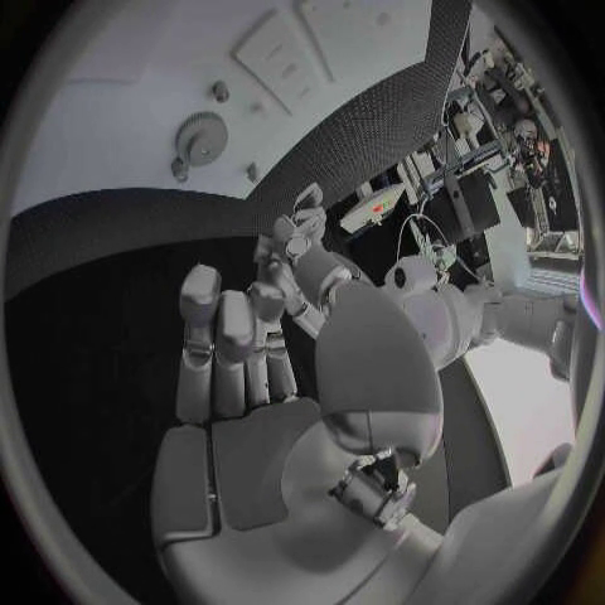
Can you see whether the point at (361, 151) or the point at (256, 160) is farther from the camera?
point at (361, 151)
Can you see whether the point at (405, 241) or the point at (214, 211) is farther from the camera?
point at (405, 241)
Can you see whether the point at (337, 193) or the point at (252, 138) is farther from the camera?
point at (337, 193)
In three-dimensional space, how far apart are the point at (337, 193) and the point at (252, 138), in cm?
39.4
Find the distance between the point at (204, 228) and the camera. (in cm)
32.5
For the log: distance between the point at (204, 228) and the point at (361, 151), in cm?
39.1
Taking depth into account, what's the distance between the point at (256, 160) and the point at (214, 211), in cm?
12.3
